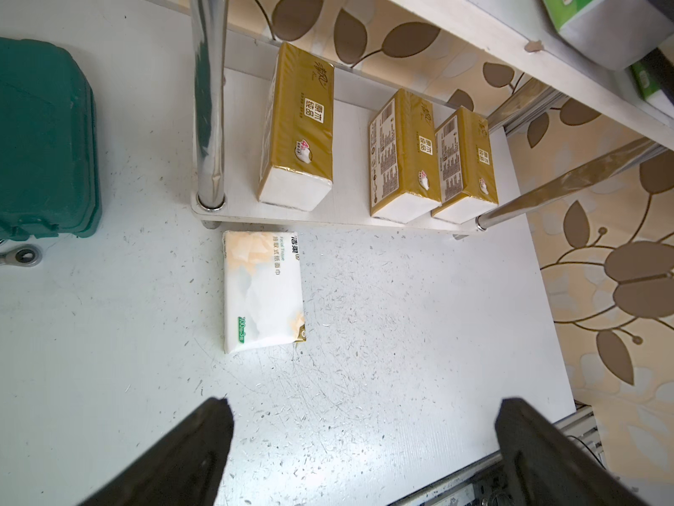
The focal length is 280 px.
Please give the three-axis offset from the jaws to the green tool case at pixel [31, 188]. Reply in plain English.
Looks like 308 millimeters to the left, 19 millimeters up and 194 millimeters forward.
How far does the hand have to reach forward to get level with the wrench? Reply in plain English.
Approximately 193 millimeters.
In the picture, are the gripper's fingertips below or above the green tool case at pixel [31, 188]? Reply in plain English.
The gripper's fingertips appear below the green tool case at pixel [31, 188] in the picture.
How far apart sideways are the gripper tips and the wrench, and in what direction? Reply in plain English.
That's 340 millimeters to the left.
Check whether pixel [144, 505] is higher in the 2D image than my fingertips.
No.
